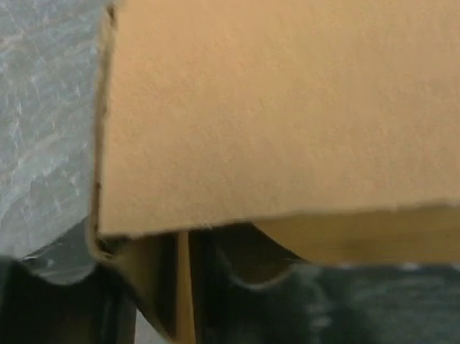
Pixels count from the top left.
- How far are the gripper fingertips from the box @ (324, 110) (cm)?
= 7.9
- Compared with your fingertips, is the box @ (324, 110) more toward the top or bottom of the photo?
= top
